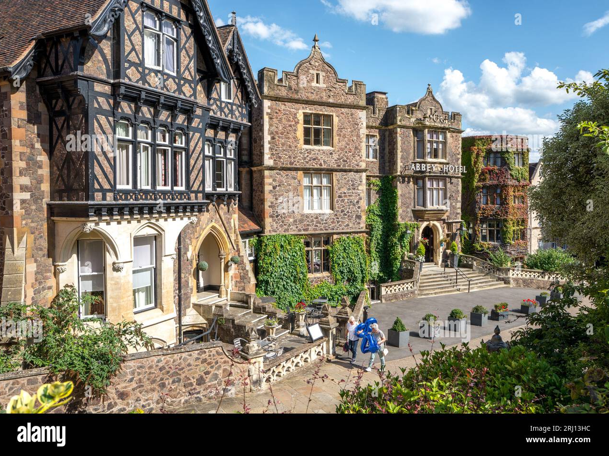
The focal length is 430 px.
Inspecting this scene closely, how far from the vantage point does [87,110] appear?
1094cm

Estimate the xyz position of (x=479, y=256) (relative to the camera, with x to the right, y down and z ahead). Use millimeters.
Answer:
(14572, 2402, 36180)

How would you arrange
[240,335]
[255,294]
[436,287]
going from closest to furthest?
1. [240,335]
2. [255,294]
3. [436,287]

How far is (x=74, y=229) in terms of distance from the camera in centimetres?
1144

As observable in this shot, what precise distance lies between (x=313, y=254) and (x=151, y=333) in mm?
12040

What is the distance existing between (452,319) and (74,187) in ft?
54.0

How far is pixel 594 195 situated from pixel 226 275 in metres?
13.8

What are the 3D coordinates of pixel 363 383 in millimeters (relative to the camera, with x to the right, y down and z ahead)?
(1653, 4387, 12237)

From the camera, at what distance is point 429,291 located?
28091 mm

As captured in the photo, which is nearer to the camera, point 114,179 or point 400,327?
point 114,179

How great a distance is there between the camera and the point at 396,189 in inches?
1225

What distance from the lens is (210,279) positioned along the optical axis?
1965 cm

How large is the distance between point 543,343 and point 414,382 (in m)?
3.50

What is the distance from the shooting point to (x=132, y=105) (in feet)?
39.6

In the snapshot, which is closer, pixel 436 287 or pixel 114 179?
pixel 114 179

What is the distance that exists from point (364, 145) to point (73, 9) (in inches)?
666

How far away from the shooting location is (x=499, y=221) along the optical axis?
121ft

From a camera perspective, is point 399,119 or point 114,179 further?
point 399,119

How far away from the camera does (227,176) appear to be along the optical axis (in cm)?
1912

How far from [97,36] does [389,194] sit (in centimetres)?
2331

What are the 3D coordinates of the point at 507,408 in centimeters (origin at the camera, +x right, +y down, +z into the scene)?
(242, 216, 520)

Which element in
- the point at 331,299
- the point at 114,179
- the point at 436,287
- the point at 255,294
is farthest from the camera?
the point at 436,287

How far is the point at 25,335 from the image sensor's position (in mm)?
10192
